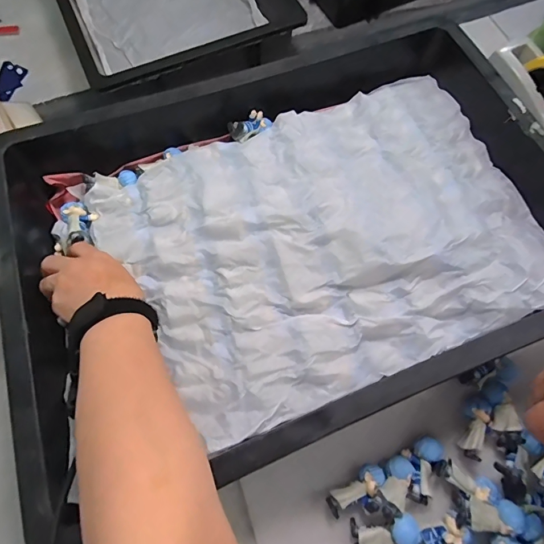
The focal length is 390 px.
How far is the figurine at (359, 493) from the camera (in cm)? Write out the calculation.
Opposite edges: (330, 510), (383, 469)
Physical size ≈ 6.7 cm
Size in the image = √((383 − 330)² + (510 − 469)²) = 67 px
Depth = focal length × physical size ÷ size in the image = 390 × 6.7 ÷ 67 = 39.0 cm
